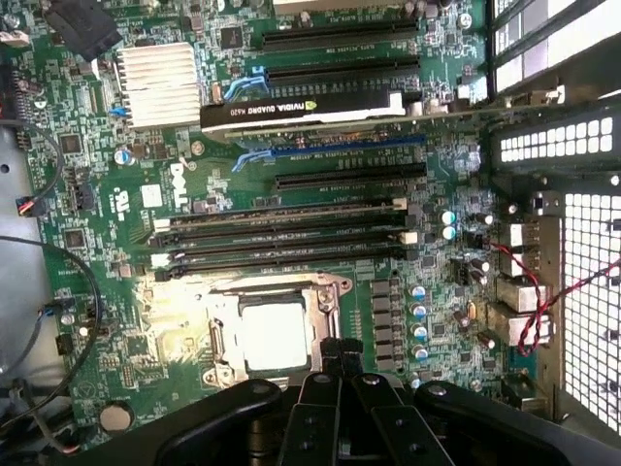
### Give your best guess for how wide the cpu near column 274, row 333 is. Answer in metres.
Around 0.04 m across.

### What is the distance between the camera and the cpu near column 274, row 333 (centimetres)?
Roughly 24 cm.

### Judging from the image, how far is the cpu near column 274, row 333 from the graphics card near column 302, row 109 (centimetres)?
About 14 cm apart.

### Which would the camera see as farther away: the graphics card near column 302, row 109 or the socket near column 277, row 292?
The farther one is the socket.

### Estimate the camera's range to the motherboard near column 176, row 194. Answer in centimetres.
Close to 24 cm.

